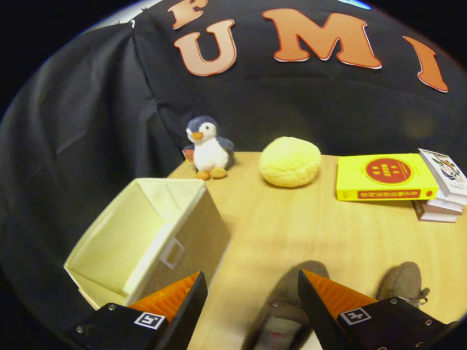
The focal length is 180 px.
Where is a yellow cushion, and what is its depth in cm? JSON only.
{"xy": [290, 162], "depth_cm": 41.6}
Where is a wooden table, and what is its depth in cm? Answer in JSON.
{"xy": [335, 238], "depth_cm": 33.0}
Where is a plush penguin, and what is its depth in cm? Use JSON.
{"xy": [208, 147], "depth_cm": 51.9}
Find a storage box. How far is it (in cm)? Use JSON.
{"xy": [140, 238], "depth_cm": 34.2}
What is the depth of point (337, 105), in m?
0.48
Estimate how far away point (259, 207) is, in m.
0.44
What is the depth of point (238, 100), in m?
0.61
